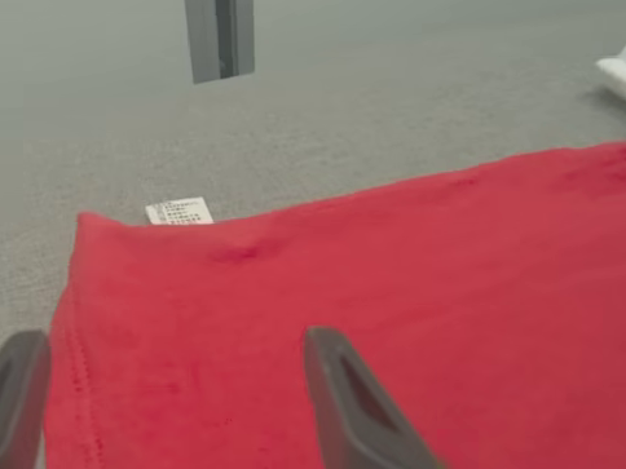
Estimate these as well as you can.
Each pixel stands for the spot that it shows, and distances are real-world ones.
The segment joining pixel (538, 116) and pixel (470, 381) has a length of 7.0 in.
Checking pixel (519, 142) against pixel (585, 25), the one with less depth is pixel (519, 142).
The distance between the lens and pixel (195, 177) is 11.4 in.
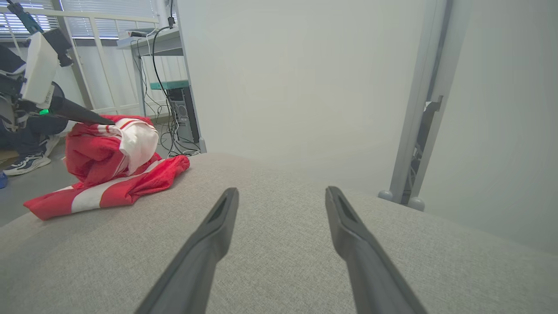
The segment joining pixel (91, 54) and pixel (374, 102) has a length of 98.5 in.
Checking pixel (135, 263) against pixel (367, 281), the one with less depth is pixel (367, 281).
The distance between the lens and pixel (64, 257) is 9.5 in.
